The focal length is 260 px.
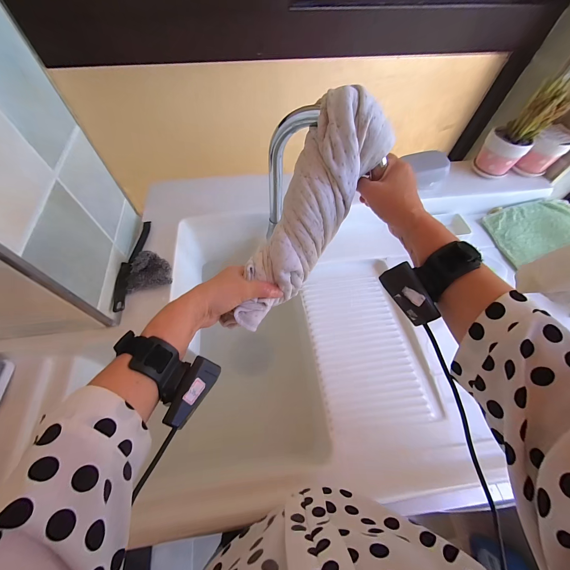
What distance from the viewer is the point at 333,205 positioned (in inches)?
12.66

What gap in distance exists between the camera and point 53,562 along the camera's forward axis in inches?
5.86

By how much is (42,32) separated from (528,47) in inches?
38.22

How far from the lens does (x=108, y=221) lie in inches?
18.91

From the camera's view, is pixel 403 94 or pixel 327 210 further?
pixel 403 94

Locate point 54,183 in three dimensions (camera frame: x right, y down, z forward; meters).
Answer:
(-0.322, -0.141, 0.360)

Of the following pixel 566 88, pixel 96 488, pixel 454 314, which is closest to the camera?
pixel 96 488

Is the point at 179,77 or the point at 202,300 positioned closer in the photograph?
the point at 202,300

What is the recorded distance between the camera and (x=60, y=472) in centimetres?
17.1

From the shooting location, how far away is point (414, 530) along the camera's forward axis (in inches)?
10.35

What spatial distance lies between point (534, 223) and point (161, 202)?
93.6cm

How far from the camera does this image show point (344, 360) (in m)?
0.556

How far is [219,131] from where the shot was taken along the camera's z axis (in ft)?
2.438

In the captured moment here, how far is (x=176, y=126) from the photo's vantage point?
704 millimetres

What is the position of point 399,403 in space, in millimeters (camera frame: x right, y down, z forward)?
(216, 223, 486)

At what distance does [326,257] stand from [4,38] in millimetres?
558

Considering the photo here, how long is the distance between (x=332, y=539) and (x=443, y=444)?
0.965ft

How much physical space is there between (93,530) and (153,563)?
1181 mm

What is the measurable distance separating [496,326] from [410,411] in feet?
1.031

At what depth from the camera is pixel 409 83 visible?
2.178 feet

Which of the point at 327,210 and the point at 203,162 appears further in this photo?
the point at 203,162

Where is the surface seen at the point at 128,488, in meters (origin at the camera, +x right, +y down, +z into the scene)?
(-0.125, 0.163, 0.206)

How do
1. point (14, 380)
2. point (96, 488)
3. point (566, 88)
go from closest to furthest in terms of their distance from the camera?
point (96, 488) < point (14, 380) < point (566, 88)
